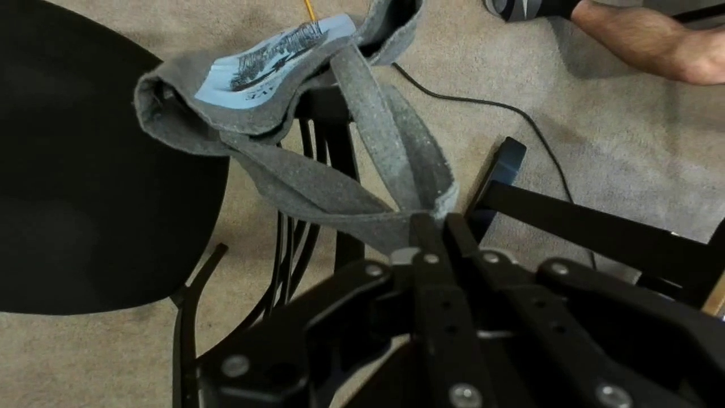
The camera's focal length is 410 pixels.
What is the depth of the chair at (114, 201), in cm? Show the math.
Real size ≈ 43.4 cm
Opposite edges: (114, 31), (114, 310)
Size in pixels = 310 − 31 = 279 px
Depth = focal length × real size ÷ size in pixels = 410 × 43.4 ÷ 279 = 63.8 cm
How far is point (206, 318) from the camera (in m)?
1.209
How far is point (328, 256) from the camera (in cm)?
125.7
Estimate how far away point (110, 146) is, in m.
0.611
